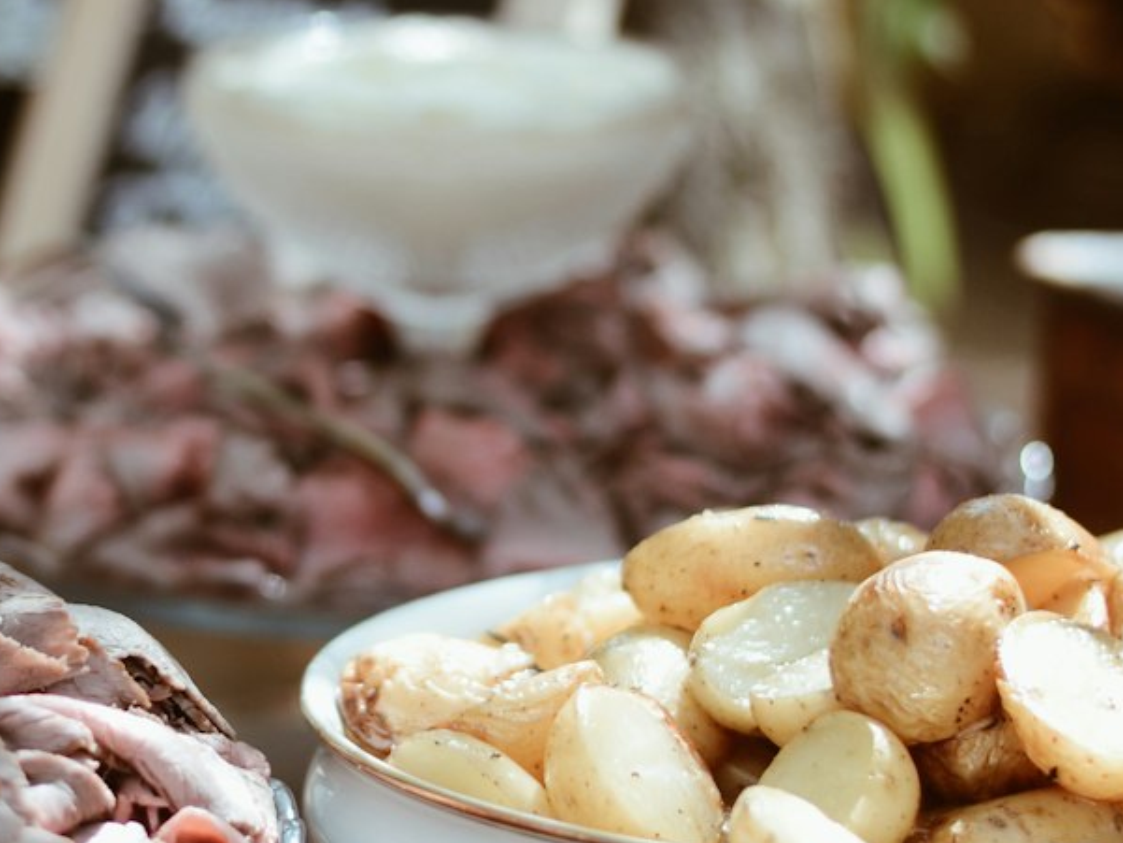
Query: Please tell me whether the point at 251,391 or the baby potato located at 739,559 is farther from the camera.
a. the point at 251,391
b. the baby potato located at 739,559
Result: a. the point at 251,391
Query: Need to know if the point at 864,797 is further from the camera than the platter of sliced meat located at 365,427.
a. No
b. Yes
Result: a. No
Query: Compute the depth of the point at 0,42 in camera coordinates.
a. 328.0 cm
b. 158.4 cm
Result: b. 158.4 cm
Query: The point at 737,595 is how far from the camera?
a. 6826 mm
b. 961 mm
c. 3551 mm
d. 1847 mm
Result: b. 961 mm
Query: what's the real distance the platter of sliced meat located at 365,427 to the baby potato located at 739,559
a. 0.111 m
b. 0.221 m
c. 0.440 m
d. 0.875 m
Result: b. 0.221 m
